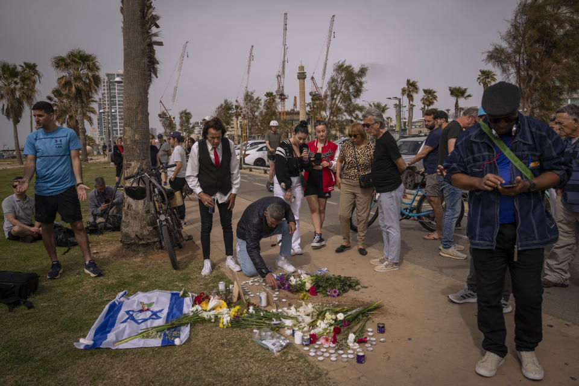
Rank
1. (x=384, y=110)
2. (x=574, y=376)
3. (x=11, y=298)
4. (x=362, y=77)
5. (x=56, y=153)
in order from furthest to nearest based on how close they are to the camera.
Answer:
(x=384, y=110) → (x=362, y=77) → (x=56, y=153) → (x=11, y=298) → (x=574, y=376)

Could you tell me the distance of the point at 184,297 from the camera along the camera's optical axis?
4258mm

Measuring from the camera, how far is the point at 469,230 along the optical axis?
289 centimetres

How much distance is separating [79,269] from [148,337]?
8.89ft

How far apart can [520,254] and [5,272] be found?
5241 millimetres

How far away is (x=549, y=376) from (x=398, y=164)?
287cm

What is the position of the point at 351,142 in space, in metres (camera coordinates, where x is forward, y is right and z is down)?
(5.83, 0.94, -0.77)

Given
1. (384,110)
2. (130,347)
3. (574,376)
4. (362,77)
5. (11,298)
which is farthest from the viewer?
(384,110)

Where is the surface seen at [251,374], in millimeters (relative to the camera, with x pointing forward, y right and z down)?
(2887, -289, 1370)

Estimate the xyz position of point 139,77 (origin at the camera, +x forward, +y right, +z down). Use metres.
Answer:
(6.19, -2.44, -1.87)

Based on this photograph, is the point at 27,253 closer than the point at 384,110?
Yes

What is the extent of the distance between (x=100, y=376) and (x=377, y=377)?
210 centimetres

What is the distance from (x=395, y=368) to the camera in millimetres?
2938

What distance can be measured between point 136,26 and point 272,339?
17.6ft

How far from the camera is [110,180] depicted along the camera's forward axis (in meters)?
20.9

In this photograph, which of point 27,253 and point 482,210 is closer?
point 482,210

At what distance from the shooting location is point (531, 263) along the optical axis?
2.72 metres

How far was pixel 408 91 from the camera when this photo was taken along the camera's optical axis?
5303 cm

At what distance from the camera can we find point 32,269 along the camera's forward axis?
18.3ft

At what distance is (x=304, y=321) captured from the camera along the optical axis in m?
3.56

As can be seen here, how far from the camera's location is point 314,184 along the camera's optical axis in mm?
6215

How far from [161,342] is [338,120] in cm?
3593

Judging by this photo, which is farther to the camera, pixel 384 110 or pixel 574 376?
pixel 384 110
